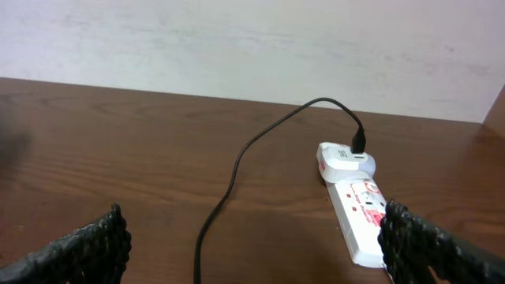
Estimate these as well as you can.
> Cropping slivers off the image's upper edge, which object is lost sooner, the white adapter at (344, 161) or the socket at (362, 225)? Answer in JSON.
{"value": "the white adapter"}
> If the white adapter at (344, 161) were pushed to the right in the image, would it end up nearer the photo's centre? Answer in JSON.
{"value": "no"}
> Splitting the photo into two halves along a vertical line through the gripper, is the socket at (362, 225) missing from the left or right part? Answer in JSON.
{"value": "left"}
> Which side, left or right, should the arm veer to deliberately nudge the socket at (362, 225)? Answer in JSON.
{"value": "right"}
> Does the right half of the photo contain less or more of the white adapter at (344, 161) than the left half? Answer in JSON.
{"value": "more"}
